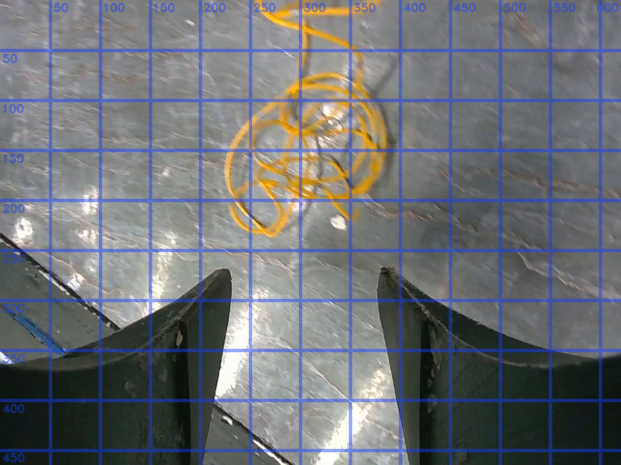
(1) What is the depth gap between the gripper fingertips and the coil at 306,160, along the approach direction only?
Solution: 4.9cm
